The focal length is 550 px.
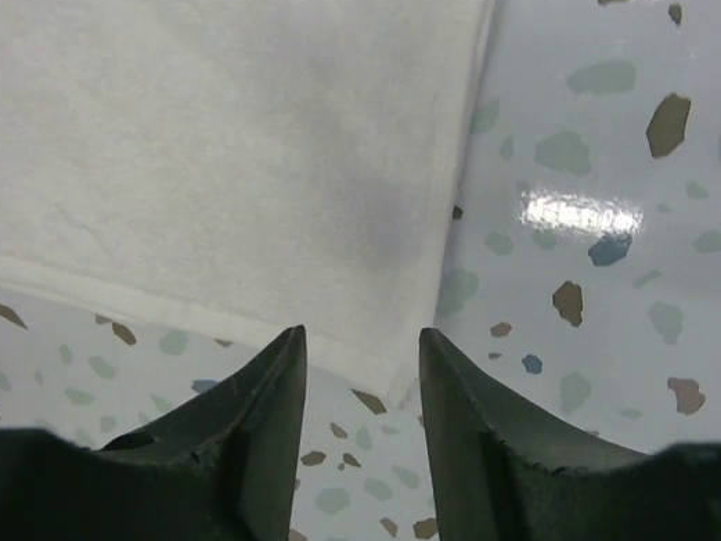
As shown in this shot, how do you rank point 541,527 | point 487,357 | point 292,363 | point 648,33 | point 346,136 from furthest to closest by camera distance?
point 487,357, point 346,136, point 648,33, point 292,363, point 541,527

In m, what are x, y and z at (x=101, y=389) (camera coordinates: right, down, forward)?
(-0.131, 0.061, 0.276)

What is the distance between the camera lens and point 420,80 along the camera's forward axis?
188 mm

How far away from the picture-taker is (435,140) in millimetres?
195

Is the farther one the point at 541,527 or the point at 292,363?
the point at 292,363

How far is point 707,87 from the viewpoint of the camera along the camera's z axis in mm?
172

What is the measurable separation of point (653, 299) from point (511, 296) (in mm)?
52

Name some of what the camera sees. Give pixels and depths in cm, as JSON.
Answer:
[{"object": "speckled terrazzo table", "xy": [633, 281], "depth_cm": 20.2}, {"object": "white towel", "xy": [188, 115], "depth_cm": 20.8}]

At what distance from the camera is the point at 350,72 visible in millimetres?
191

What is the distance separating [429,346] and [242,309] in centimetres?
13.1

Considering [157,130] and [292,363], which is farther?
[157,130]

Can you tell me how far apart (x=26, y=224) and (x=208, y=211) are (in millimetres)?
87

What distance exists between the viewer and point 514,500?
4.9cm

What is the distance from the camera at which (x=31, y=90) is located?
213mm

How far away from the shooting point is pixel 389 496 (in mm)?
267

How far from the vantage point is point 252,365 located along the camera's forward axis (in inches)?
4.41

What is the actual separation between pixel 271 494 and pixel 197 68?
0.164 m

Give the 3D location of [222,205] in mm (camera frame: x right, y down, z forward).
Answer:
(-56, -26, 221)
